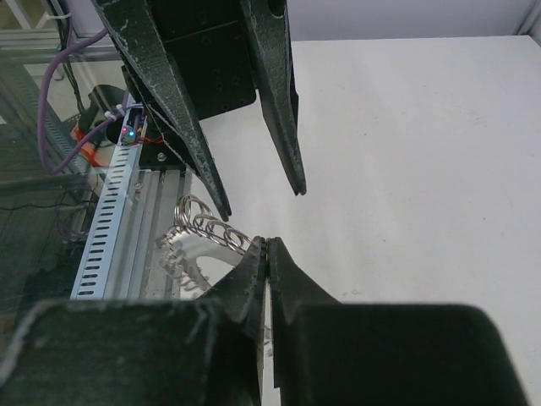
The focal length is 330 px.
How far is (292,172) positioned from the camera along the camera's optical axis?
15.0 centimetres

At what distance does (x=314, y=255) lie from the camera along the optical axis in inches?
16.01

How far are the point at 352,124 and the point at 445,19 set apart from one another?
0.418 m

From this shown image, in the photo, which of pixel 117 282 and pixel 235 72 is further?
pixel 117 282

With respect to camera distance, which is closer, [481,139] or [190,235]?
[190,235]

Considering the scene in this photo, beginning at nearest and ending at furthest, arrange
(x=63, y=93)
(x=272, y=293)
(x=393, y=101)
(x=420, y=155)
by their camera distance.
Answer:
(x=272, y=293) → (x=420, y=155) → (x=393, y=101) → (x=63, y=93)

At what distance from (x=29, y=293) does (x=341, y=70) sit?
608 mm

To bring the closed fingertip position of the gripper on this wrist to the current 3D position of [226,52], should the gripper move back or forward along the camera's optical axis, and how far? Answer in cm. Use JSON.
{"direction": "forward", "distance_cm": 2.4}

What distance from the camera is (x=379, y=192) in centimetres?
46.3

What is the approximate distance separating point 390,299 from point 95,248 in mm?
367

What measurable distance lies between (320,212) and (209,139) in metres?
0.215

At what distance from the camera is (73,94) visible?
73.4 centimetres

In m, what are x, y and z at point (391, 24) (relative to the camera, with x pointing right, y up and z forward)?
(0.267, 0.404, 0.726)

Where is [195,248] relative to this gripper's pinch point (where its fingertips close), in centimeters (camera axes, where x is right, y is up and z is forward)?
(-4.2, -0.7, 3.8)

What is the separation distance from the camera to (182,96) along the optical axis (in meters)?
0.140

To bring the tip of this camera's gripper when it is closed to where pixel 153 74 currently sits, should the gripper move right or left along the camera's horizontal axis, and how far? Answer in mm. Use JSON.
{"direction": "left", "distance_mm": 48}

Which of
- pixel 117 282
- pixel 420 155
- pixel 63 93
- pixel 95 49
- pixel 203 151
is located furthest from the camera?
pixel 63 93

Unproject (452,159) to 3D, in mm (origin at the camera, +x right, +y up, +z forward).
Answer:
(276, 70, 498)

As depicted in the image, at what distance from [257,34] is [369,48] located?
2.056ft

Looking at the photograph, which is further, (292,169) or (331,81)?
(331,81)

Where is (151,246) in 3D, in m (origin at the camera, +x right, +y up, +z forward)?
(-0.152, -0.052, 0.417)

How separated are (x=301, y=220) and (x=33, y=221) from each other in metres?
0.376

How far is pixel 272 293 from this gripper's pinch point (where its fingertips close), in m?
0.063

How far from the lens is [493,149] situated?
1.670ft

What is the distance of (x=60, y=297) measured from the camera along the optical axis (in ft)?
1.238

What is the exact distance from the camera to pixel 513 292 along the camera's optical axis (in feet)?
1.241

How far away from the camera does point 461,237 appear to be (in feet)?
1.380
